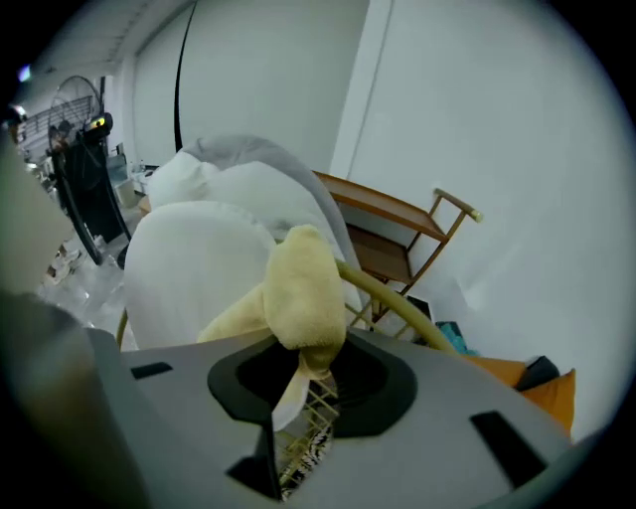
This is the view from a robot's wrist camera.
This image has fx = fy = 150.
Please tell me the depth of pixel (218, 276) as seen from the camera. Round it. about 12 cm
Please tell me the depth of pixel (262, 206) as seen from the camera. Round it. about 20 cm
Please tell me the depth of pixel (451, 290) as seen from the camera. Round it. about 78 cm
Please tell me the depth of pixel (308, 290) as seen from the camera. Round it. about 8 cm
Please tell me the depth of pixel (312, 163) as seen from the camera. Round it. about 89 cm
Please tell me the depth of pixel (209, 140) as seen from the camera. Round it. about 26 cm
